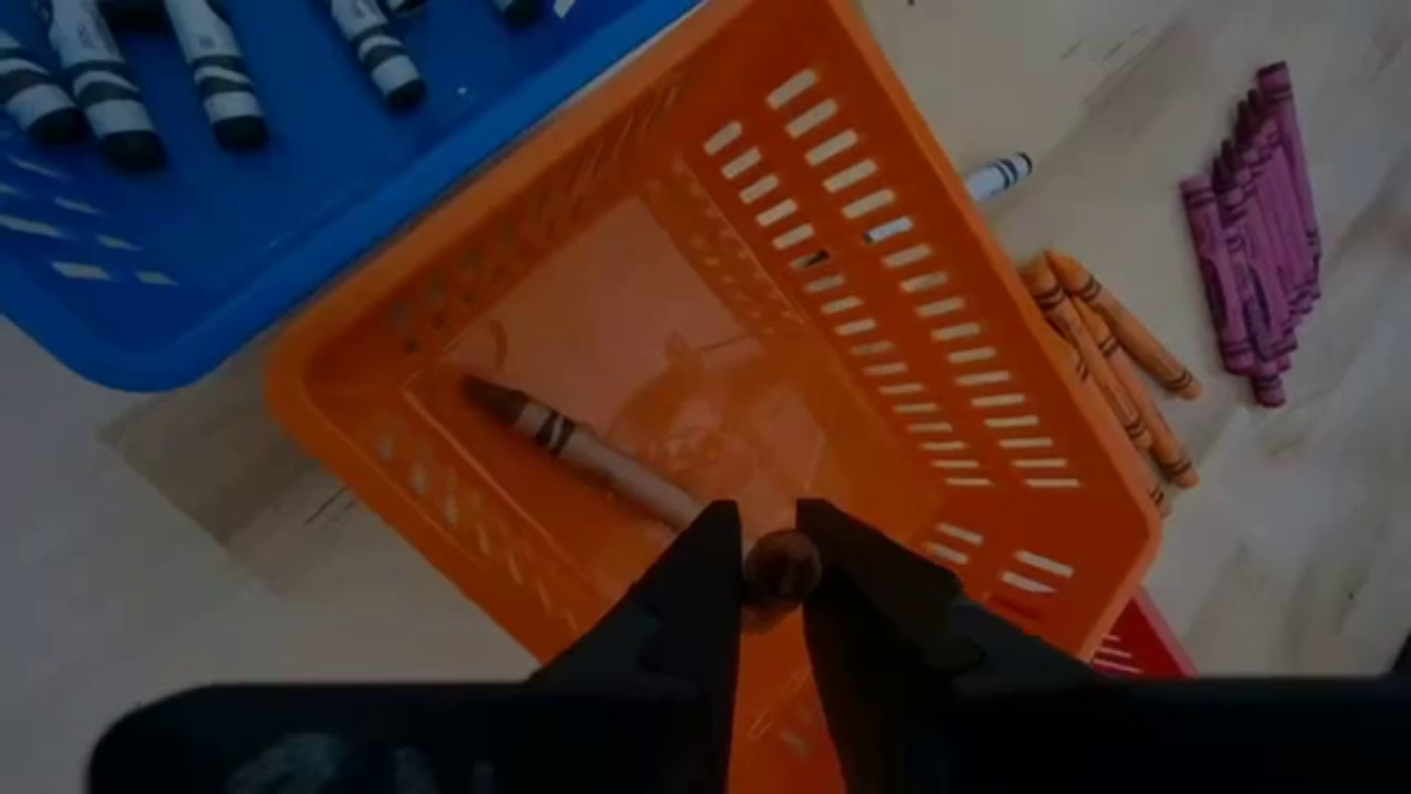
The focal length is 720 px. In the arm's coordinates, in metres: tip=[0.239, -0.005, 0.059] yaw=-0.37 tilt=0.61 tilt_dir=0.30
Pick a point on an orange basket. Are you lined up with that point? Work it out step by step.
Orange basket: at (717, 267)
Spot straight below the gripper: (626, 490)
Error right in the image ≈ 0.024 m
Error up in the image ≈ 0.053 m
Image right, in the arm's axes = (cos(yaw), sin(yaw)) = (cos(-0.37), sin(-0.37)) = (0.932, -0.362)
Image up, in the arm's axes = (-sin(yaw), cos(yaw)) = (0.362, 0.932)
Move = error right * image right + error up * image up = 0.024 * (0.932, -0.362) + 0.053 * (0.362, 0.932) = (0.042, 0.041) m
Target = tip + move = (0.239, -0.005) + (0.042, 0.041) = (0.281, 0.036) m
Distance to move = sqrt(0.042^2 + 0.041^2) = 0.059 m
Lined up (within 0.02 m)? 0.059 >= 0.02, so no
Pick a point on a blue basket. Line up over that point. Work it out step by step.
Blue basket: at (159, 263)
Spot straight below the gripper: (626, 490)
Error right in the image ≈ -0.087 m
Error up in the image ≈ 0.045 m
Image right, in the arm's axes = (cos(yaw), sin(yaw)) = (cos(-0.37), sin(-0.37)) = (0.932, -0.362)
Image up, in the arm's axes = (-sin(yaw), cos(yaw)) = (0.362, 0.932)
Move = error right * image right + error up * image up = -0.087 * (0.932, -0.362) + 0.045 * (0.362, 0.932) = (-0.065, 0.073) m
Target = tip + move = (0.239, -0.005) + (-0.065, 0.073) = (0.174, 0.068) m
Distance to move = sqrt((-0.065)^2 + 0.073^2) = 0.098 m
Lined up to begin with (within 0.02 m)? 0.098 >= 0.02, so no
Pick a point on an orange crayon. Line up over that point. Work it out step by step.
Orange crayon: at (1149, 351)
Spot straight below the gripper: (626, 490)
Error right in the image ≈ 0.196 m
Error up in the image ≈ 0.040 m
Image right, in the arm's axes = (cos(yaw), sin(yaw)) = (cos(-0.37), sin(-0.37)) = (0.932, -0.362)
Image up, in the arm's axes = (-sin(yaw), cos(yaw)) = (0.362, 0.932)
Move = error right * image right + error up * image up = 0.196 * (0.932, -0.362) + 0.040 * (0.362, 0.932) = (0.197, -0.034) m
Target = tip + move = (0.239, -0.005) + (0.197, -0.034) = (0.436, -0.039) m
Distance to move = sqrt(0.197^2 + (-0.034)^2) = 0.200 m
Lined up to begin with (within 0.02 m)? 0.200 >= 0.02, so no
